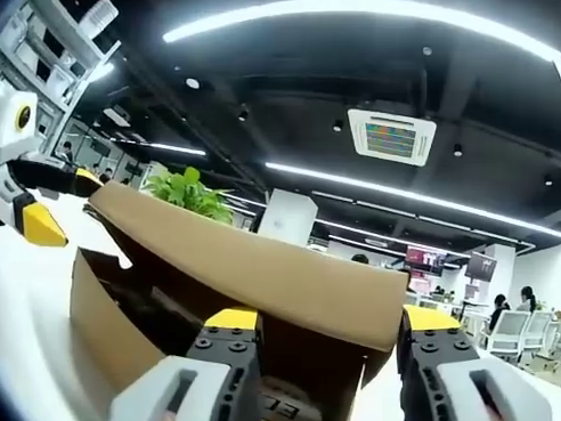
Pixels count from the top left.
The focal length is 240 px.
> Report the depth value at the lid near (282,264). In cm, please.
Approximately 11.3 cm
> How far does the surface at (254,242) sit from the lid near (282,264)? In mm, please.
Approximately 21 mm
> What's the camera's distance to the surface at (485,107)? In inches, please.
Approximately 62.5 in
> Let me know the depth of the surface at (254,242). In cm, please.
Approximately 12.5 cm
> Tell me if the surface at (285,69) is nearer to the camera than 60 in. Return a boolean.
False
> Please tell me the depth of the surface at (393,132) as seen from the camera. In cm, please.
Approximately 230.7 cm
